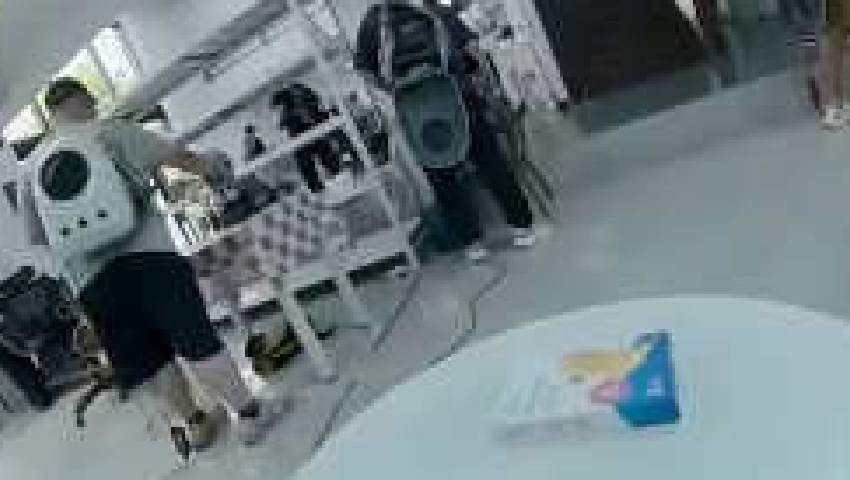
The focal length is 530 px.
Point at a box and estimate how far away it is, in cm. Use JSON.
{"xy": [585, 387], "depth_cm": 37.4}
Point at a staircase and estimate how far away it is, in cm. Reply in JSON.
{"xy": [617, 26], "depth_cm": 464.5}
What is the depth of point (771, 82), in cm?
255.2
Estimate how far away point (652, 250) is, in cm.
203.5
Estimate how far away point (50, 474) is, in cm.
278.8
